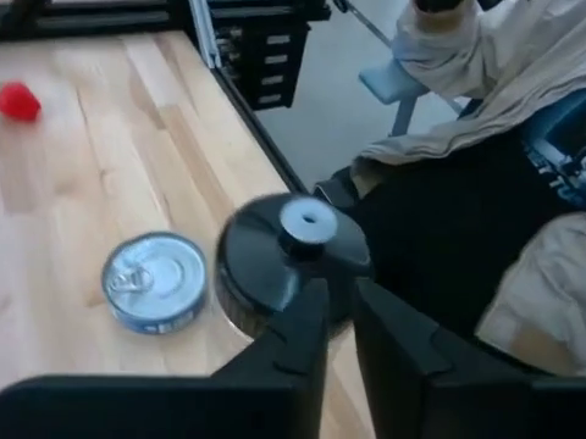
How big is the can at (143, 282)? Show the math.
Physical size ≈ 8.3 cm
Opposite edges: (101, 282), (205, 282)
Size in pixels = 205 − 101 = 104 px
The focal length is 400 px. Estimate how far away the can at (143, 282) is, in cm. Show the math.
Depth = focal length × physical size / size in pixels = 400 × 8.3 / 104 = 31.9 cm
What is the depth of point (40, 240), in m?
0.361
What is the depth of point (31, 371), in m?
0.295
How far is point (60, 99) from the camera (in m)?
0.477
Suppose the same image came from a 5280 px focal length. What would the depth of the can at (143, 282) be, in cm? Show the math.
Depth = focal length × physical size / size in pixels = 5280 × 8.3 / 104 = 421.4 cm
